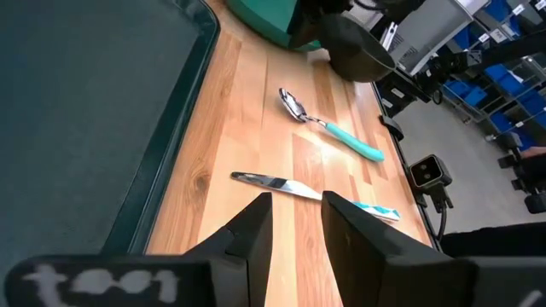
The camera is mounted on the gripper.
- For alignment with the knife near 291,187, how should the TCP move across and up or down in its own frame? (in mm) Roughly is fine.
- right 6 millimeters; down 71 millimeters
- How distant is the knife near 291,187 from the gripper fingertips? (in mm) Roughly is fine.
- 174 millimeters
